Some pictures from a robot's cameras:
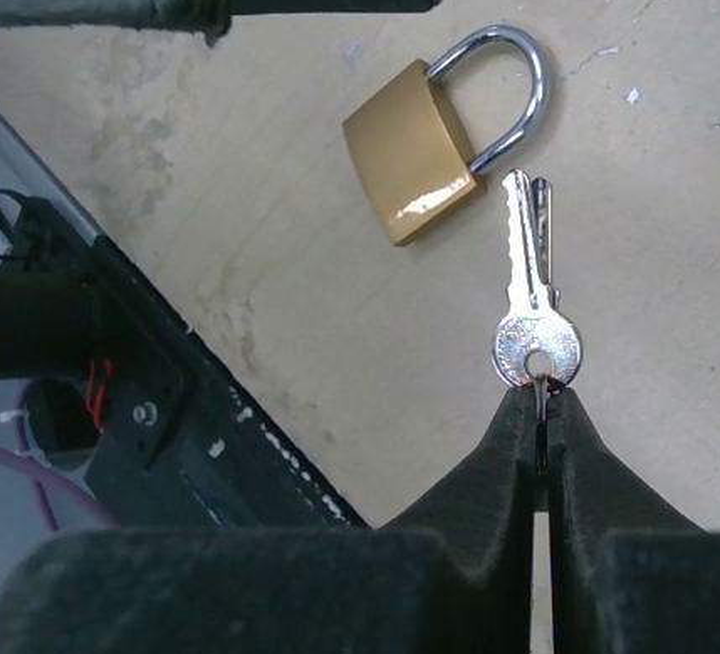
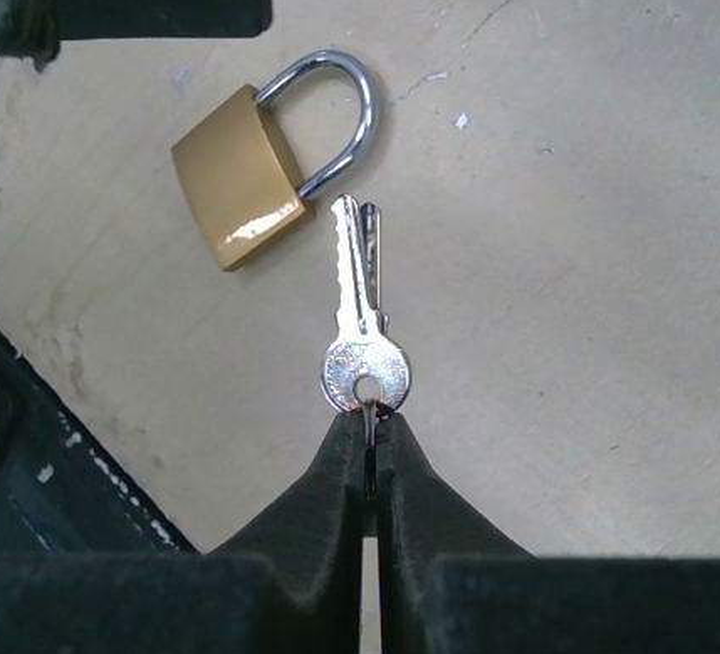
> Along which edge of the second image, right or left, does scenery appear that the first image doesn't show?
right
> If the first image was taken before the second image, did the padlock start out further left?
no
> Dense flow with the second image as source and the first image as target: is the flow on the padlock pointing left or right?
right
